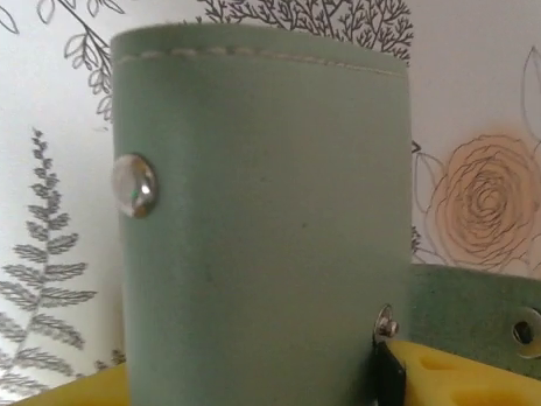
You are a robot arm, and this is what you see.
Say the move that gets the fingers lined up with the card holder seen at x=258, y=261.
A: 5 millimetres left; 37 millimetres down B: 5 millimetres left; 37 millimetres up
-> B: 5 millimetres left; 37 millimetres up
